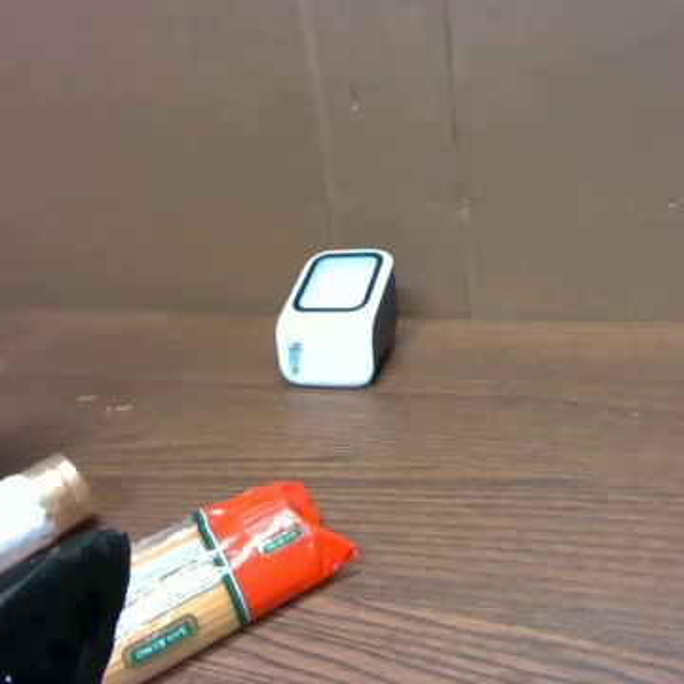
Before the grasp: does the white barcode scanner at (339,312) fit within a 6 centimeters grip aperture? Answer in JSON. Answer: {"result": false}
